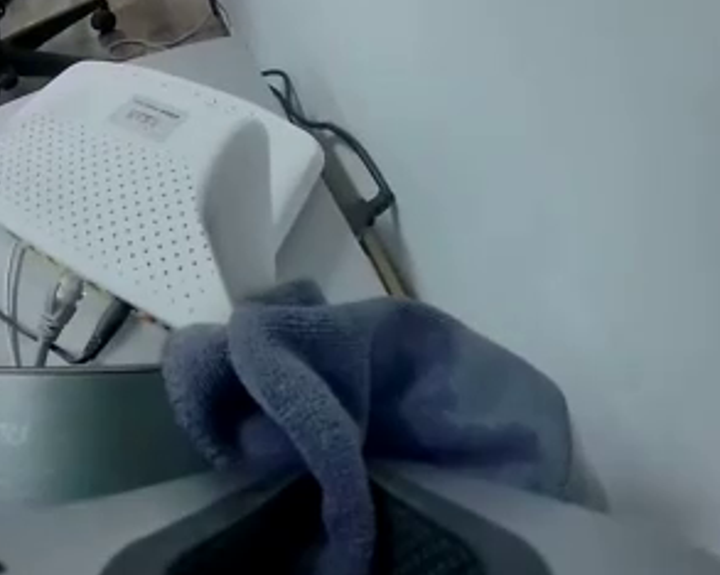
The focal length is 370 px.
(1) Which has the lower depth value, the spot at pixel x=664, y=423 or the spot at pixel x=369, y=20?
Solution: The spot at pixel x=664, y=423.
(2) Does the spot at pixel x=65, y=79 appear deeper in the image than the spot at pixel x=546, y=77?
Solution: Yes.
(3) Quick one: the spot at pixel x=382, y=33 or the spot at pixel x=603, y=180, which is farther out from the camera?
Solution: The spot at pixel x=382, y=33.
(4) Checking: how far is the spot at pixel x=352, y=384 from my camera right now?
Solution: 9.9 cm.
(5) How far is the spot at pixel x=546, y=77 away from the spot at pixel x=382, y=33?
Solution: 11.7 cm.
